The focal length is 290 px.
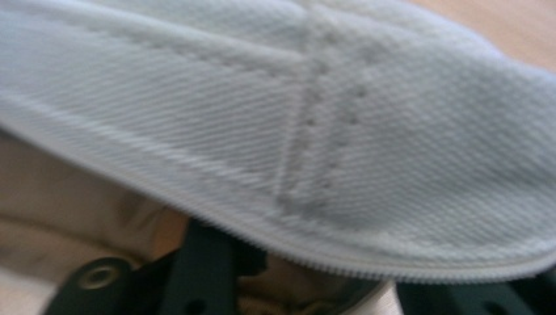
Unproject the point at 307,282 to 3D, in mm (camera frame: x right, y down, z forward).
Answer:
(9, 40, 90)

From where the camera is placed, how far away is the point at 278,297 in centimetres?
9.1

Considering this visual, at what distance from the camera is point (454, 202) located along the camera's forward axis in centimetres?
5.8

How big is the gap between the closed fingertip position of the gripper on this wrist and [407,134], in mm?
61

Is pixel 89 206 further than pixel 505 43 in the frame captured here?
No

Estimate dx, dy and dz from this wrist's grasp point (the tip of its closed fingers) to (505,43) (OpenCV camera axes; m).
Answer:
(0.114, -0.067, 0.040)

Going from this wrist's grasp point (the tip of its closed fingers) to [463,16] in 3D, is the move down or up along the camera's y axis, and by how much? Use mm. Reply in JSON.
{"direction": "up", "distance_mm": 87}

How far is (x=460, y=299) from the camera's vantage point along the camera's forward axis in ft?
0.173

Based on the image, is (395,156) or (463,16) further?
(463,16)

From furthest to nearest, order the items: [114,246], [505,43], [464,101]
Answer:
[505,43]
[114,246]
[464,101]

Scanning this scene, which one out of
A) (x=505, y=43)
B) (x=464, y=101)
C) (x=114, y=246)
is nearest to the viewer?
(x=464, y=101)

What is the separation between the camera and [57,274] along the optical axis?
0.305 ft

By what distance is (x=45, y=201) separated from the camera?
0.102 meters

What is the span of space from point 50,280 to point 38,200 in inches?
1.15

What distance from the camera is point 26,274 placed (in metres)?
0.094

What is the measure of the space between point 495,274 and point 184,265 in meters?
0.065

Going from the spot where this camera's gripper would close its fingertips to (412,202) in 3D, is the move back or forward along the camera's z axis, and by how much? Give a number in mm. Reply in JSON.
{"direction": "back", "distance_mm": 55}

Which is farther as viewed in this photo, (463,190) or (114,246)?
(114,246)

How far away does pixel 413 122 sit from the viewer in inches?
2.14

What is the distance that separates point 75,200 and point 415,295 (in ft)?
0.363

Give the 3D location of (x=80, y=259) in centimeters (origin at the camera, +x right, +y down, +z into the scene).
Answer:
(-6.6, 3.4, 9.4)

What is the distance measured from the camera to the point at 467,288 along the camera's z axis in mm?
55

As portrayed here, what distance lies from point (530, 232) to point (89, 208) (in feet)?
0.413

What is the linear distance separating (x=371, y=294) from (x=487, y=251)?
0.039 m

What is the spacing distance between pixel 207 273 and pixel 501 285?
6.0cm

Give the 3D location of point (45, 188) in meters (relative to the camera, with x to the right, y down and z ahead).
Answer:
(-0.085, 0.012, 0.104)

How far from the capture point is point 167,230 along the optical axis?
0.290ft
